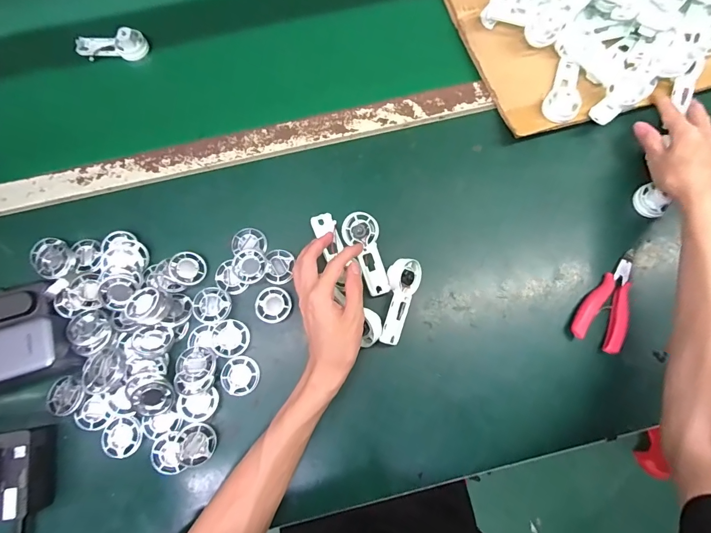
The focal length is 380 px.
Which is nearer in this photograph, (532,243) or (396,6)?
(532,243)

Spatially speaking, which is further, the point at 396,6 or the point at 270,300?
the point at 396,6

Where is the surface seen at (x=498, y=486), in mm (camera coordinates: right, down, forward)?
(394, 607, 1037)

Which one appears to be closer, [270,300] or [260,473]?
[260,473]

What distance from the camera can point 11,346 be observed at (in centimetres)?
35.5

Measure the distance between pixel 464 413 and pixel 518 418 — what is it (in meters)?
0.06

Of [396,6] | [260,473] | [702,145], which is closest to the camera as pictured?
[260,473]

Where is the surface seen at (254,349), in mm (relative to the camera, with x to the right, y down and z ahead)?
(-110, 91, 411)

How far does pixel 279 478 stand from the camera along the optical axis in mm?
346

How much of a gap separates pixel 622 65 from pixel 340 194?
0.37 m

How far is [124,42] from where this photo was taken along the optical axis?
49.9 cm

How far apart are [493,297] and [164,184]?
411mm

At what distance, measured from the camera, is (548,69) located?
0.47 meters

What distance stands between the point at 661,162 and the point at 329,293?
38.6cm

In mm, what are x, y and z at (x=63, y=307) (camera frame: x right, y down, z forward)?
(-308, 43, 397)

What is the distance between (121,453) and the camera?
0.37m

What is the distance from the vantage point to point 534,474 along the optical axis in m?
0.99

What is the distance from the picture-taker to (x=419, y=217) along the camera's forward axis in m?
0.44

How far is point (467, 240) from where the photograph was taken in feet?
1.45

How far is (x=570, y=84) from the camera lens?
1.525 ft

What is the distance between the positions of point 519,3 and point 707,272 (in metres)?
0.40

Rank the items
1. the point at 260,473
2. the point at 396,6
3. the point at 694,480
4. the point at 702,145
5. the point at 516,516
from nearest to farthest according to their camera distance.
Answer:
the point at 694,480
the point at 260,473
the point at 702,145
the point at 396,6
the point at 516,516

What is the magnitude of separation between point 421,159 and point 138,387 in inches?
15.51
